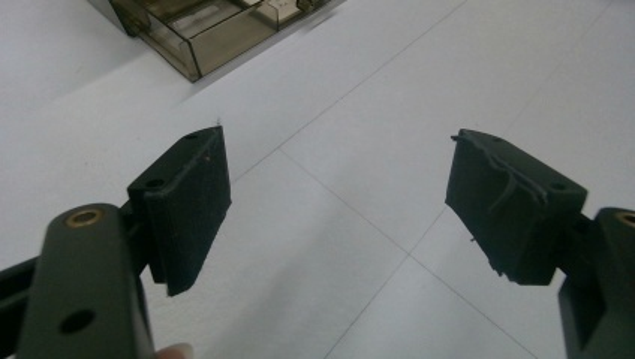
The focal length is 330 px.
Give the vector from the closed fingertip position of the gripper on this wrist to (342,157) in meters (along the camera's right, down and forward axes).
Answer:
(0.010, -0.008, 0.082)

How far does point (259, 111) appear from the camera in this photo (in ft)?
0.68

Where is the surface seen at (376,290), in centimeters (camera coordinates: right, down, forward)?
(2.7, 5.1, 14.9)

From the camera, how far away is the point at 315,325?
0.462 ft

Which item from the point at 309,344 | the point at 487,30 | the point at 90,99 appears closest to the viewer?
the point at 309,344

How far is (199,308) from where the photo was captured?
144 millimetres

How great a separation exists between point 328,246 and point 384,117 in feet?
0.31

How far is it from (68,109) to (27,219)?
76 mm

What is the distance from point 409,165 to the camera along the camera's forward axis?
186 millimetres

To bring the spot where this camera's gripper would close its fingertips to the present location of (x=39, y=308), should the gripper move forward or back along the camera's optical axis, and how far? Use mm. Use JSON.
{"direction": "back", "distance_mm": 57}

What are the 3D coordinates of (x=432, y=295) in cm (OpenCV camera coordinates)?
(5.2, 5.3, 14.8)

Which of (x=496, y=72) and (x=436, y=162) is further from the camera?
(x=496, y=72)

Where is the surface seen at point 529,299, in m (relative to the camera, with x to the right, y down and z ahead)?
(0.097, 0.055, 0.148)

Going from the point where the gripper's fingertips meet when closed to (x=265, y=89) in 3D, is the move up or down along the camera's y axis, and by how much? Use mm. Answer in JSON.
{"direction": "up", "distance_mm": 56}

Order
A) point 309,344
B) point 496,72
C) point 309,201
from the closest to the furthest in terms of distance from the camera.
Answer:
1. point 309,344
2. point 309,201
3. point 496,72

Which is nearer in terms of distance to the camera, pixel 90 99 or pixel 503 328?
pixel 503 328

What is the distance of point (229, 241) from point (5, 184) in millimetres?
129

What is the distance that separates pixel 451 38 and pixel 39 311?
28.2 centimetres

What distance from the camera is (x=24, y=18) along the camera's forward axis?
253 mm

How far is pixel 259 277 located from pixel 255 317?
18mm

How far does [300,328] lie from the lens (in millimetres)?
140

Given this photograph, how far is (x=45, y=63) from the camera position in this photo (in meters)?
0.23

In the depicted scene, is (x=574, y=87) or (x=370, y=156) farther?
(x=574, y=87)

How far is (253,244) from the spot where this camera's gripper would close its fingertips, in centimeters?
7.3

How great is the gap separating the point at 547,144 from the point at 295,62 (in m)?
0.17

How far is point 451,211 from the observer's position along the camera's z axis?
17.1 centimetres

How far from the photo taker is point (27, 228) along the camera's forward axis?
162mm
